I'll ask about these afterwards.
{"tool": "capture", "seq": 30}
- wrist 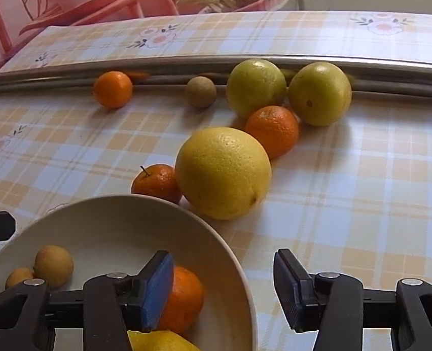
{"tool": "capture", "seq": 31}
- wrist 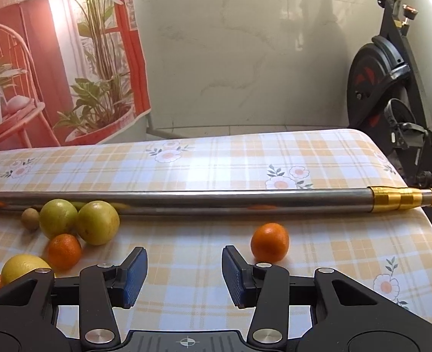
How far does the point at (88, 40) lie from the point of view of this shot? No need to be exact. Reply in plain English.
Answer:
In camera coordinates, the point at (88, 40) has a depth of 34 inches.
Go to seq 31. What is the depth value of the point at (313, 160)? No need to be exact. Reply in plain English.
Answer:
The point at (313, 160) lies at roughly 15 inches from the camera.
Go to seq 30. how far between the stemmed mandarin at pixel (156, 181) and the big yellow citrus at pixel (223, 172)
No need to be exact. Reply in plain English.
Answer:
The Euclidean distance from the stemmed mandarin at pixel (156, 181) to the big yellow citrus at pixel (223, 172) measures 2 inches.
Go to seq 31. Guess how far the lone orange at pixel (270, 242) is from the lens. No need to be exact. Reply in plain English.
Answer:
The lone orange at pixel (270, 242) appears at a camera distance of 10 inches.
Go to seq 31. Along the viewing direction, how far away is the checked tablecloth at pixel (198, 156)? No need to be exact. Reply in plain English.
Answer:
The checked tablecloth at pixel (198, 156) has a depth from the camera of 16 inches.
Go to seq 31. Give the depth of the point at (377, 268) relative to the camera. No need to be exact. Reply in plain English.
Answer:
Seen from the camera, the point at (377, 268) lies at a depth of 9 inches.
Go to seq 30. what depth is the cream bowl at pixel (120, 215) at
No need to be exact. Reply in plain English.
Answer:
In camera coordinates, the cream bowl at pixel (120, 215) has a depth of 9 inches.
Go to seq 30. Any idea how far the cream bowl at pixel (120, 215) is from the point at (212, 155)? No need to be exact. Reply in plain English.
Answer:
The vector from the cream bowl at pixel (120, 215) to the point at (212, 155) has a length of 3 inches.
